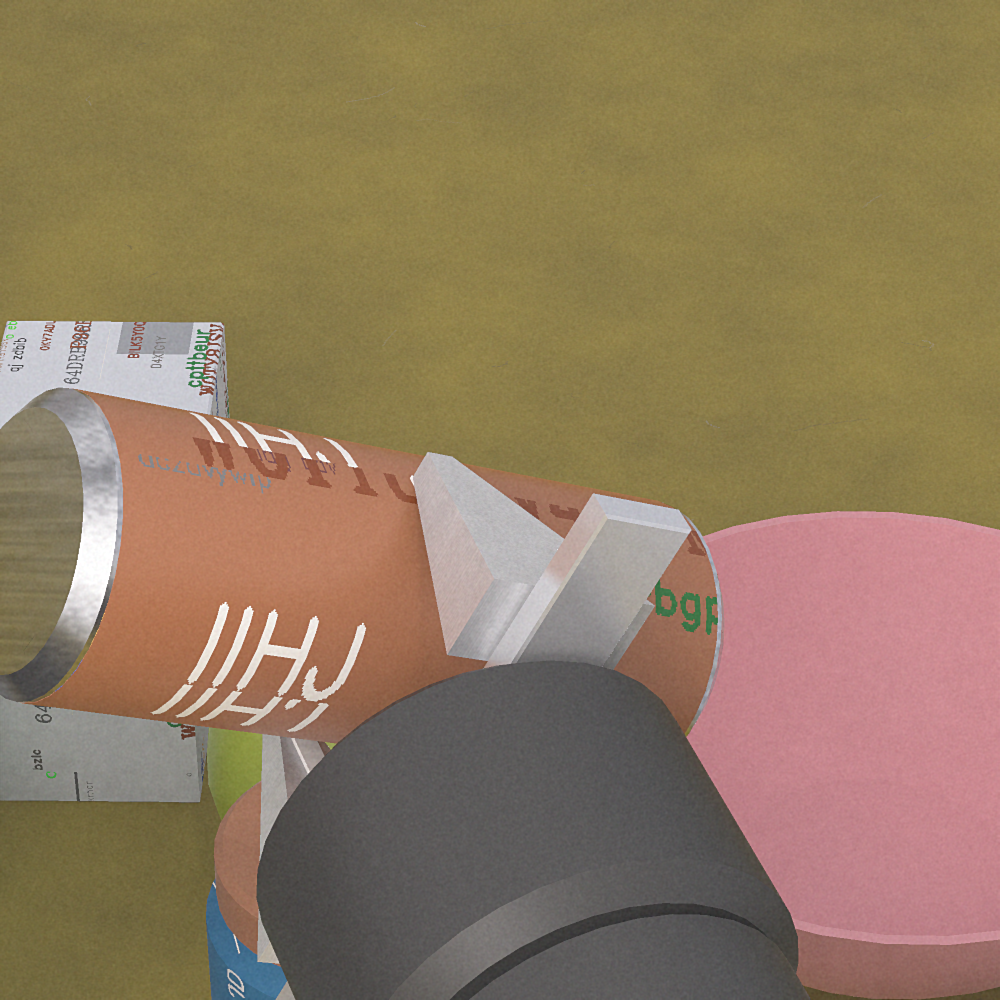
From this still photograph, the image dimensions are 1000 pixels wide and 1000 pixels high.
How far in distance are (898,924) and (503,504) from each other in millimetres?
316

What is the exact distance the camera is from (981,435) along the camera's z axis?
3.319 ft

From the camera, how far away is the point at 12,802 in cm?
86.8

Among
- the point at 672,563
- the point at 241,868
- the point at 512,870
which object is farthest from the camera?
the point at 241,868

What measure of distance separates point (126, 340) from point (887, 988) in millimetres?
297

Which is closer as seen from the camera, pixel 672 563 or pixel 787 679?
pixel 672 563

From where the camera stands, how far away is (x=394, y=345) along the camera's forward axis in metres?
1.053

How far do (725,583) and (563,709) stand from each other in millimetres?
377

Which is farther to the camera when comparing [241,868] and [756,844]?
[756,844]

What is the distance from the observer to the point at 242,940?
687 millimetres

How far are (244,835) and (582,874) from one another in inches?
9.15

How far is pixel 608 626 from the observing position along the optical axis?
517mm

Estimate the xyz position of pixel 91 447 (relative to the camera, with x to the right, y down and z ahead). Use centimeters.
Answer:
(-6.6, -0.9, 52.0)

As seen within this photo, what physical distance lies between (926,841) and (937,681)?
5.1 cm

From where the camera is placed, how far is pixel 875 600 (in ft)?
2.899

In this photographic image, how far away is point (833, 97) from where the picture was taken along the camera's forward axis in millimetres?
1192

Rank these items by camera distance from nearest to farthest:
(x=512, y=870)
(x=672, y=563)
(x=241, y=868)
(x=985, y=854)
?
(x=512, y=870), (x=672, y=563), (x=241, y=868), (x=985, y=854)

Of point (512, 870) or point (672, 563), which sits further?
point (672, 563)

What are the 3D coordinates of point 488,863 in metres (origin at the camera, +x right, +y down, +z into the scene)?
(-0.002, 0.054, 0.478)

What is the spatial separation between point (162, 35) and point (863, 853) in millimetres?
522

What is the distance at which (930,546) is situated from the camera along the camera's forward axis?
2.882 ft

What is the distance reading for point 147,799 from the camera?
0.866 m

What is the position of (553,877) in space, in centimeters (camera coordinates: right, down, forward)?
(0.8, 5.6, 47.4)
